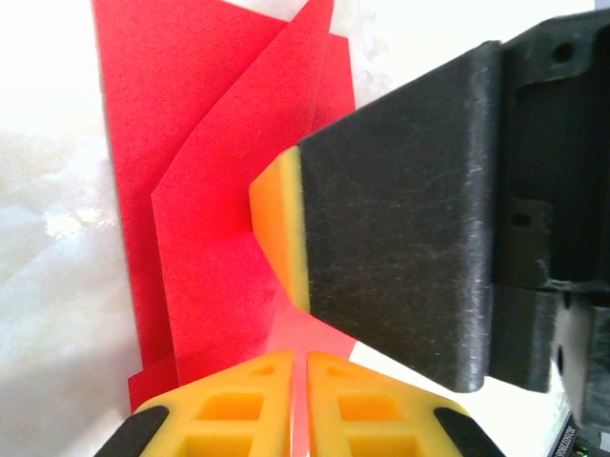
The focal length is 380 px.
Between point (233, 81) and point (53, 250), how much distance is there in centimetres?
6.8

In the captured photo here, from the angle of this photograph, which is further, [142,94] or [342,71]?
[342,71]

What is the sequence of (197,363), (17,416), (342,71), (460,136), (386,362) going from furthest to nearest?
(386,362) > (342,71) > (197,363) > (17,416) > (460,136)

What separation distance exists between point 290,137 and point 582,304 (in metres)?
0.10

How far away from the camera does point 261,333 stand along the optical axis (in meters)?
0.12

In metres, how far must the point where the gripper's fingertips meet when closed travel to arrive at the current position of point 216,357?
0.03

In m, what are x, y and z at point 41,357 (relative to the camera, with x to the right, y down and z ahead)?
(-0.057, 0.028, 0.082)

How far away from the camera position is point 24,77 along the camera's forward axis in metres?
0.08

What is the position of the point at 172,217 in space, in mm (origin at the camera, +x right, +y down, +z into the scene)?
(-34, -4, 101)

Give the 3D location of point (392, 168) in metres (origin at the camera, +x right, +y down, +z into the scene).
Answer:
(0.015, -0.010, 0.059)

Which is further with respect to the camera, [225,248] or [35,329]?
[225,248]

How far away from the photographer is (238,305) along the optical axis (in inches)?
4.52

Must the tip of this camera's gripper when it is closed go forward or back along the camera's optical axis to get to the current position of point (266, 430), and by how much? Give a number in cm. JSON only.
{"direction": "back", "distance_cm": 3.6}

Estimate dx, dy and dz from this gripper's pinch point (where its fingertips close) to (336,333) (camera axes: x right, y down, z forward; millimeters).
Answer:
(14, 5, 50)

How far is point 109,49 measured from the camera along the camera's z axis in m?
0.09

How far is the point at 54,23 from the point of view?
0.08 m

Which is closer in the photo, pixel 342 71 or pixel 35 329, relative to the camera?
pixel 35 329

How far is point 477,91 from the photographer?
0.167ft

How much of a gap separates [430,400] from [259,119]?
91 mm

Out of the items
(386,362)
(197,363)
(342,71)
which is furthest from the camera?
(386,362)

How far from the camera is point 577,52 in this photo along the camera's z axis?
48 millimetres

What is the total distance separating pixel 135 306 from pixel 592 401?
9.4cm

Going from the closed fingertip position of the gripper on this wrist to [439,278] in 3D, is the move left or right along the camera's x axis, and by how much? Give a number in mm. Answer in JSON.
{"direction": "right", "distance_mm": 21}

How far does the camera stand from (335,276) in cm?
6.9

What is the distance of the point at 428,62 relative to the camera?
0.18 meters

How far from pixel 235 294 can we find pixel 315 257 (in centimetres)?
5.1

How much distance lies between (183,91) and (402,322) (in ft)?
0.27
